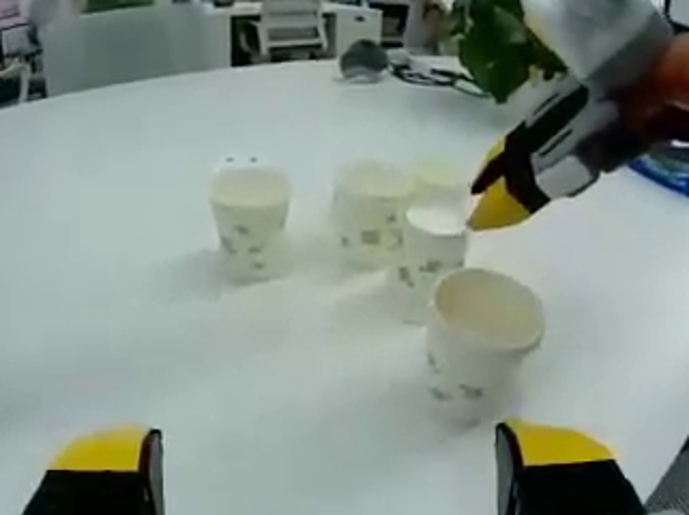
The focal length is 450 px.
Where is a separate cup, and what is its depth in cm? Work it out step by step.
Pixel: (432, 226)
Opposite edges: (415, 323), (441, 205)
Span in pixels = sqrt((441 - 415)^2 + (323 - 205)^2) = 121 px
Actual span ≈ 10.3 cm
Depth = focal length * actual span / span in pixels = 450 * 10.3 / 121 = 38.3 cm
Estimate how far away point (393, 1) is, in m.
4.351
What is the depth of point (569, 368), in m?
0.329
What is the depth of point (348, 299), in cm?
40.2
